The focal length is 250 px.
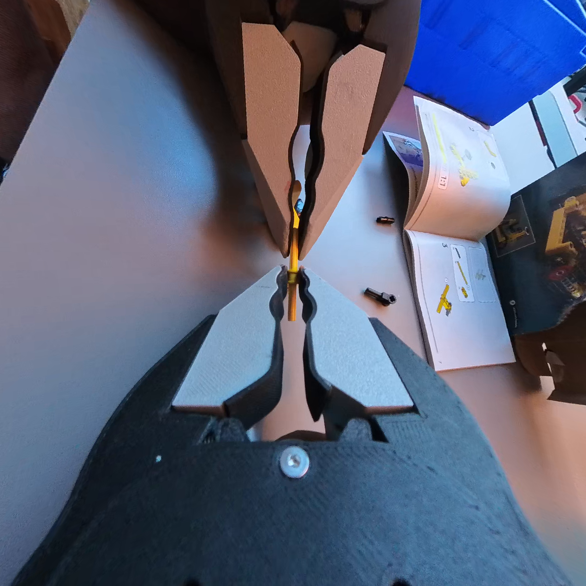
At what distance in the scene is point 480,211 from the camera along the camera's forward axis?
223mm

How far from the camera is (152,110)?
165 mm

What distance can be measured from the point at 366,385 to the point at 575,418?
0.313m

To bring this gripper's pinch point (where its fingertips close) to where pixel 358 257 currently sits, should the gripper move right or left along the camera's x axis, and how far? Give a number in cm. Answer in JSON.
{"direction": "right", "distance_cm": 5.2}

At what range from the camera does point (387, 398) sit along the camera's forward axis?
6.6 centimetres

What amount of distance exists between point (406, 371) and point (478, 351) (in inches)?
7.31

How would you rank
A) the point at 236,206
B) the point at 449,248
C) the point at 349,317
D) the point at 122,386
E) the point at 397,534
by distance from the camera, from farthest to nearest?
1. the point at 449,248
2. the point at 236,206
3. the point at 122,386
4. the point at 349,317
5. the point at 397,534

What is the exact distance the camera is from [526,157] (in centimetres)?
36.2

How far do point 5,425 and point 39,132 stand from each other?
149 millimetres

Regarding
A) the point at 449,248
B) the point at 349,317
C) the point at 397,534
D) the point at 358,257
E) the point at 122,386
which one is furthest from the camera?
the point at 449,248

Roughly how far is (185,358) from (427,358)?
18.3 centimetres

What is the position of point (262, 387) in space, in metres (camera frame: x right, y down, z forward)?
(-0.009, 0.027, 0.069)

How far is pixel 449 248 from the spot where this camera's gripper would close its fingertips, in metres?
0.165

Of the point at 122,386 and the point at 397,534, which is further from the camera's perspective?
the point at 122,386

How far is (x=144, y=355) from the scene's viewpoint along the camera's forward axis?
125mm

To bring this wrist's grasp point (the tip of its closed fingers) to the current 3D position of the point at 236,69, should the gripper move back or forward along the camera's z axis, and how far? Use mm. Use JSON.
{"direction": "back", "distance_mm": 48}

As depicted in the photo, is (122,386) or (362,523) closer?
(362,523)

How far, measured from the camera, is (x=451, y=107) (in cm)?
32.2

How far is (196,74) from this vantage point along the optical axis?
187 millimetres

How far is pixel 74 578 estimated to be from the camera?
0.120 feet

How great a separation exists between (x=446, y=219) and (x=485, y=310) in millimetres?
91

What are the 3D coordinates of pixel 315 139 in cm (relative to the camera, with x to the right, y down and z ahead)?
(1.2, -7.9, 12.6)

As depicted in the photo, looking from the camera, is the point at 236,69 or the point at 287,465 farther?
the point at 236,69

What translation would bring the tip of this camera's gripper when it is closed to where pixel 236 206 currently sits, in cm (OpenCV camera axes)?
(-3.8, -4.5, 1.5)

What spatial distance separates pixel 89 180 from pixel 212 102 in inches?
4.25

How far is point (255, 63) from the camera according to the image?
10.5 centimetres

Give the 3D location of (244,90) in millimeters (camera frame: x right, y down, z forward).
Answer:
(-21, -89, 108)
